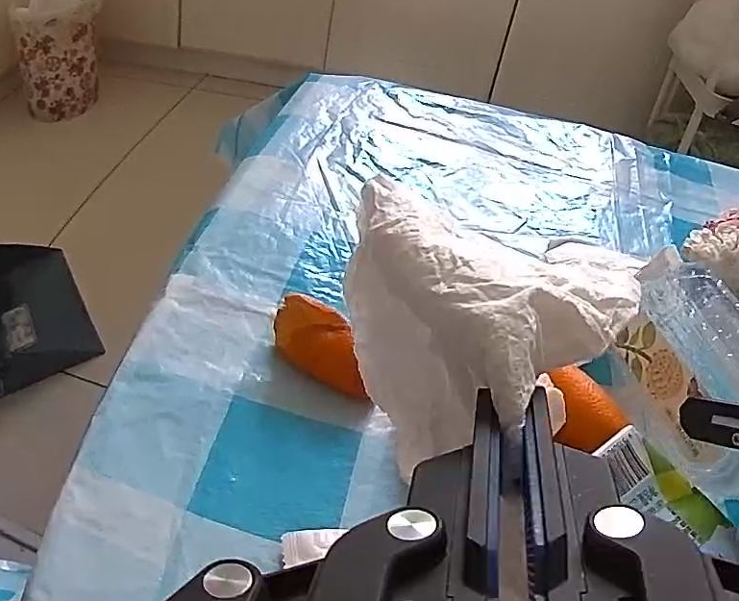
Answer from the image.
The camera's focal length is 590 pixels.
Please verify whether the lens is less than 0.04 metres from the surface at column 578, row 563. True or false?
false
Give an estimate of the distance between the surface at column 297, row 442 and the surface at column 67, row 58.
1.165 metres
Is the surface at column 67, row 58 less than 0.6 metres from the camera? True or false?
false
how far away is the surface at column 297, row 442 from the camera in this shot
0.232 metres
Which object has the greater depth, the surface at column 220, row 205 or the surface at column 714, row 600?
the surface at column 220, row 205
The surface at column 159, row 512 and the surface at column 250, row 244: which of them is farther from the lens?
the surface at column 250, row 244
